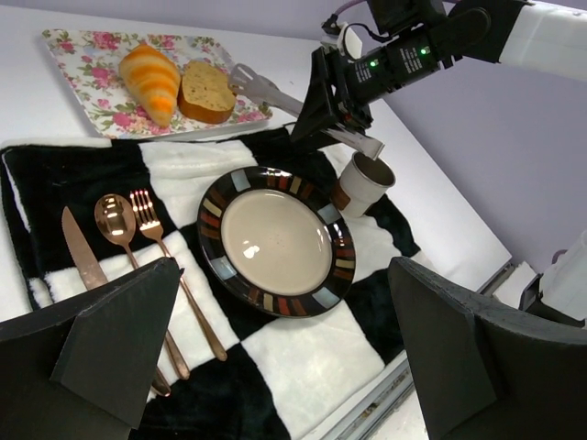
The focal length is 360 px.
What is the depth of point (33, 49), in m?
0.477
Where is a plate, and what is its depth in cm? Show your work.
Position in the image: (276, 242)
Edges: (204, 197), (349, 285)
Size in pixels = sqrt((349 - 204)**2 + (285 - 197)**2) = 170 px
Actual size ~ 21.8 cm
Depth = focal length * actual size / size in pixels = 360 * 21.8 / 170 = 46.2 cm
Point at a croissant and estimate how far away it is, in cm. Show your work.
Position in the image: (151, 77)
Edges: (130, 52), (176, 106)
Size in pixels = sqrt((176 - 130)**2 + (106 - 52)**2) = 71 px
Actual size ~ 10.0 cm
Depth = focal length * actual size / size in pixels = 360 * 10.0 / 71 = 50.7 cm
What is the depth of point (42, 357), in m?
0.069
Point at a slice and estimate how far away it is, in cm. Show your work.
Position in the image: (206, 101)
Edges: (180, 85), (235, 101)
Size in pixels = sqrt((235 - 180)**2 + (101 - 85)**2) = 57 px
Actual size ~ 8.5 cm
Depth = focal length * actual size / size in pixels = 360 * 8.5 / 57 = 53.7 cm
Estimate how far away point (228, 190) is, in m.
0.470
